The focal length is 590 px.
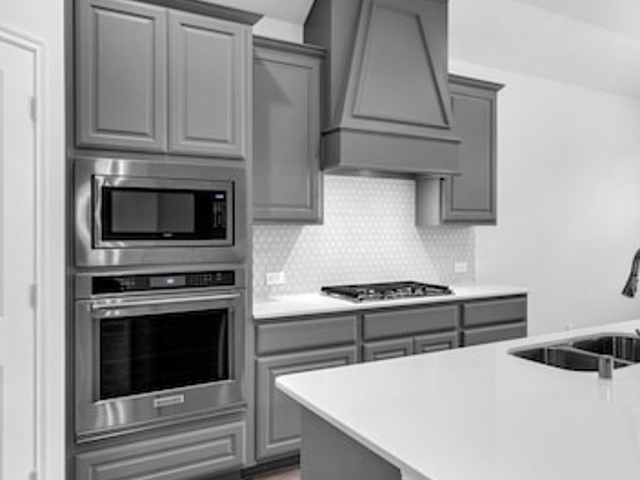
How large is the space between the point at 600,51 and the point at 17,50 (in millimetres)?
4549

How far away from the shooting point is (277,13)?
3.90 m

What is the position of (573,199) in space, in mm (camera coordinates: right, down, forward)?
(2437, -389, 5338)

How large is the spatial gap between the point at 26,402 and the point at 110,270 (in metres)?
0.61

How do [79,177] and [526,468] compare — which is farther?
[79,177]

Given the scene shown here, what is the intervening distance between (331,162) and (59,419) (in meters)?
1.88

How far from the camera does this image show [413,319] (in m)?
3.67

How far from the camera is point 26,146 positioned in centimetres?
251

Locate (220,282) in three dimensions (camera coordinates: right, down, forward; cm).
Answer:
(-48, 21, 307)

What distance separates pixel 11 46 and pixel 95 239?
846mm

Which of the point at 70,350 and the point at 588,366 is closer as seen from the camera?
the point at 588,366

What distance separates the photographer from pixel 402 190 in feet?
14.4

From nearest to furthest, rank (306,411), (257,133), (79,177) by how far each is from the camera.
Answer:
(306,411), (79,177), (257,133)

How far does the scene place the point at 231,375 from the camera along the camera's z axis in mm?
3137

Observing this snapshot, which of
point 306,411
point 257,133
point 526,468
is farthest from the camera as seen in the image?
point 257,133

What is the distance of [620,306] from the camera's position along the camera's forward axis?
569cm

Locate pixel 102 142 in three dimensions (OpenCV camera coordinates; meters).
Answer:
(-0.96, -0.45, 2.84)

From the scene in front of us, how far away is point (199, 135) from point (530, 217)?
3.20 metres

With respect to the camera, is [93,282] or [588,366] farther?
[93,282]

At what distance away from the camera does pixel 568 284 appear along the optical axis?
17.4 feet

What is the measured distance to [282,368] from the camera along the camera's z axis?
328 cm

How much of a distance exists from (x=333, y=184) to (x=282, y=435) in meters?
1.67

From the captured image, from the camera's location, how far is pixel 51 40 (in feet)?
8.52
